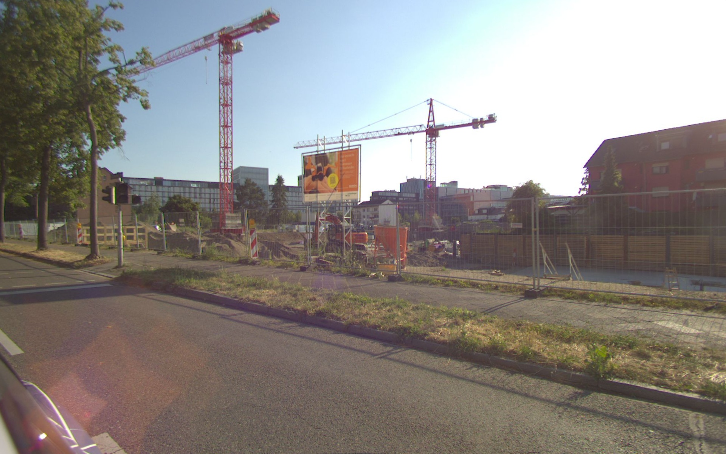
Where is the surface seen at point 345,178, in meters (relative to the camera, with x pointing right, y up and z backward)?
(-0.48, 1.78, -14.62)

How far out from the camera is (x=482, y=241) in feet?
143

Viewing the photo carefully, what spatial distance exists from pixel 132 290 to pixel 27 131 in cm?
1202

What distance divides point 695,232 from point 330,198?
3497 centimetres

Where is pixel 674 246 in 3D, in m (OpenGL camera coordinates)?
(27.60, -1.77, -32.86)

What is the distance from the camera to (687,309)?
20.3ft

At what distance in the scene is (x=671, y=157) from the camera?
144ft

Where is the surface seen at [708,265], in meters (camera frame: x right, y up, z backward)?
(29.30, -3.22, -31.54)

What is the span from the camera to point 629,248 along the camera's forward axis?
34.8 meters

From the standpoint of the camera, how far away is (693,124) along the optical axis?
4754cm

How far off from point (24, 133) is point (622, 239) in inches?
1722

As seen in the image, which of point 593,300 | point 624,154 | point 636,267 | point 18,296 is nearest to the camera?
point 593,300

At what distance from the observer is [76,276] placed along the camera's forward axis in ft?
40.5

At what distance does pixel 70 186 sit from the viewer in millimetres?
21815

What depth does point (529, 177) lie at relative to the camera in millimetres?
41338

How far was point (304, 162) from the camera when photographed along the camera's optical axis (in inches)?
625

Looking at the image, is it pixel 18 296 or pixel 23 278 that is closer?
pixel 18 296

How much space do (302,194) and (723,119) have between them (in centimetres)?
5540

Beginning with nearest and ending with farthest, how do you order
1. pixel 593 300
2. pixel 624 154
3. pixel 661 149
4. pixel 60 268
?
pixel 593 300 < pixel 60 268 < pixel 661 149 < pixel 624 154

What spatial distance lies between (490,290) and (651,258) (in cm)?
3476

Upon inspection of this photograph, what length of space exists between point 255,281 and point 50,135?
1511 cm

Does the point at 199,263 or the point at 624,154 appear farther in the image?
the point at 624,154

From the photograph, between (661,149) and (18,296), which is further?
(661,149)
